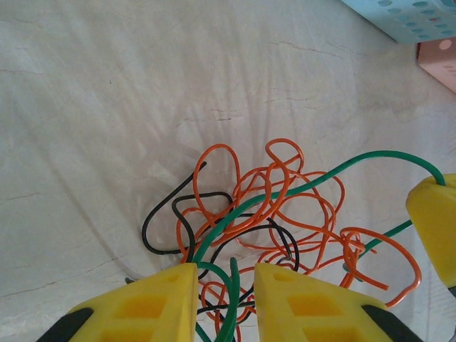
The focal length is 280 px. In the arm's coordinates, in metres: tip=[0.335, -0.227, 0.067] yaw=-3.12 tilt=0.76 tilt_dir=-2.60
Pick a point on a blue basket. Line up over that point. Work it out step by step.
Blue basket: at (412, 21)
Going straight down, the gripper lands at: (161, 240)
Error right in the image ≈ 0.183 m
Error up in the image ≈ 0.131 m
Image right, in the arm's axes = (cos(yaw), sin(yaw)) = (cos(-3.12), sin(-3.12)) = (-1.000, -0.022)
Image up, in the arm's axes = (-sin(yaw), cos(yaw)) = (0.022, -1.000)
Move = error right × image right + error up × image up = 0.183 × (-1.000, -0.022) + 0.131 × (0.022, -1.000) = (-0.180, -0.135) m
Target = tip + move = (0.335, -0.227) + (-0.180, -0.135) = (0.155, -0.362) m
Length of the move = √((-0.180)² + (-0.135)²) = 0.225 m
Lined up already (within 0.02 m)? 0.225 ≥ 0.02, so no
